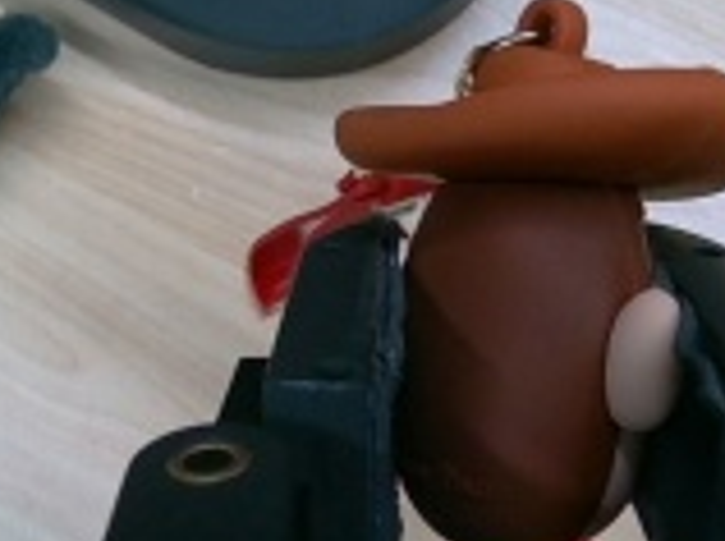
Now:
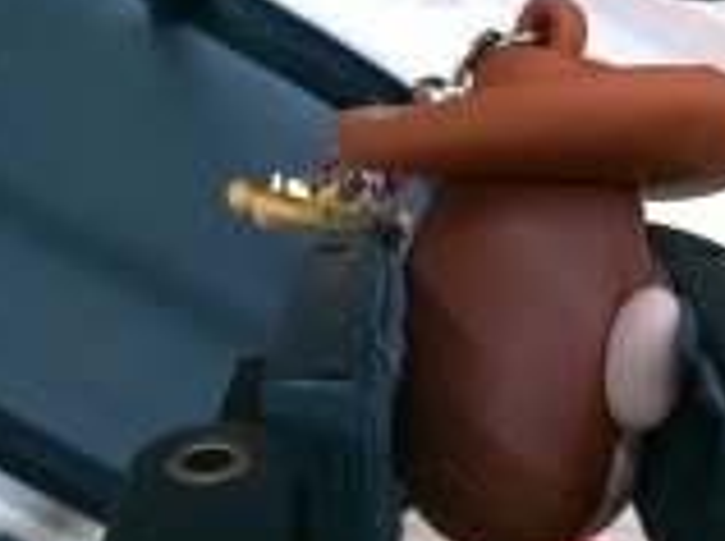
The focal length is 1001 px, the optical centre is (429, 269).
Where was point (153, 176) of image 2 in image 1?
out of view
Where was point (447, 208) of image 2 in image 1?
on the gripper
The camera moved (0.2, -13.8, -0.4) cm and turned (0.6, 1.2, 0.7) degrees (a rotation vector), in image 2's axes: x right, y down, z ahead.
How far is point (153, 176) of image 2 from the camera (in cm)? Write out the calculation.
Same point in image 1: out of view, so can't triangulate
Depth ≈ 31.2 cm
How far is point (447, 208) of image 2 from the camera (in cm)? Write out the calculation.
Same point in image 1: it moves with the camera, so can't triangulate
Depth ≈ 9.7 cm
